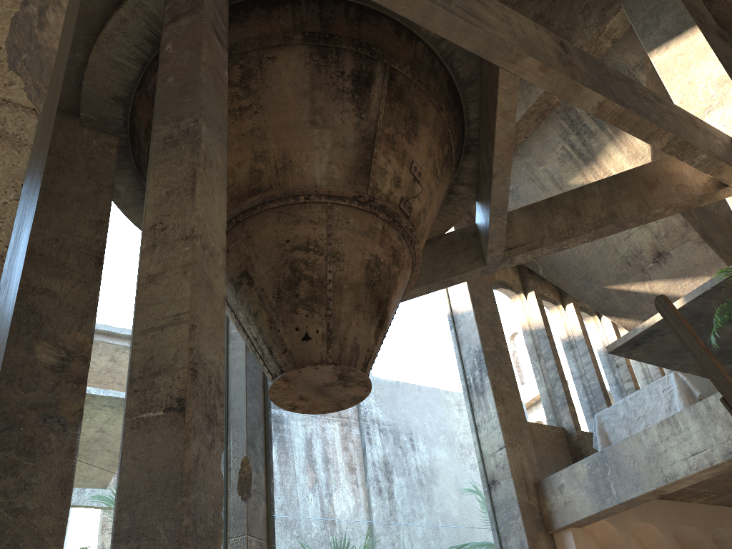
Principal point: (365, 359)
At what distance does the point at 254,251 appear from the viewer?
489 centimetres

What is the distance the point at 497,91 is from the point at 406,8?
3.60ft

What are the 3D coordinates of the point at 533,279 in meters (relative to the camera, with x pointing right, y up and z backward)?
(3.01, 1.43, -11.30)

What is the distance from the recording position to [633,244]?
990 cm

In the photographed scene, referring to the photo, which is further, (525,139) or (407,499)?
(407,499)

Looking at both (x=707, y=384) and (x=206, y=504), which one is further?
(x=707, y=384)

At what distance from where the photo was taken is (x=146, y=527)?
7.75 feet

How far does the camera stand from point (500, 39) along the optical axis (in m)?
4.79

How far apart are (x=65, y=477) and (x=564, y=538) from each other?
6.47 meters

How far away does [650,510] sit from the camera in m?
9.36

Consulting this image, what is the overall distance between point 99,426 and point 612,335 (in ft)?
118

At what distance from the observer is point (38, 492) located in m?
4.10

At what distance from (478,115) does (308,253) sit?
2.58 m

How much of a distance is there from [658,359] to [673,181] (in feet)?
15.4

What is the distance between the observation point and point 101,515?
139 ft

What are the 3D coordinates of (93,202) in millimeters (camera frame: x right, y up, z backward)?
(-2350, 1351, -5414)

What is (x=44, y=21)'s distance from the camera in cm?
135

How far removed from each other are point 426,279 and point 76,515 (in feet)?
47.6

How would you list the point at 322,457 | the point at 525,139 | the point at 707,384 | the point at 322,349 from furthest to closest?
the point at 322,457
the point at 525,139
the point at 707,384
the point at 322,349

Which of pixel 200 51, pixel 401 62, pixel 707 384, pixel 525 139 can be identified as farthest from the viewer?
pixel 525 139

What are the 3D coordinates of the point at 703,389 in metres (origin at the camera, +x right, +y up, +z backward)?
(4.34, -0.39, -8.10)

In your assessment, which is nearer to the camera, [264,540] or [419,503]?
[264,540]

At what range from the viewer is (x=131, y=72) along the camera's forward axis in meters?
5.38
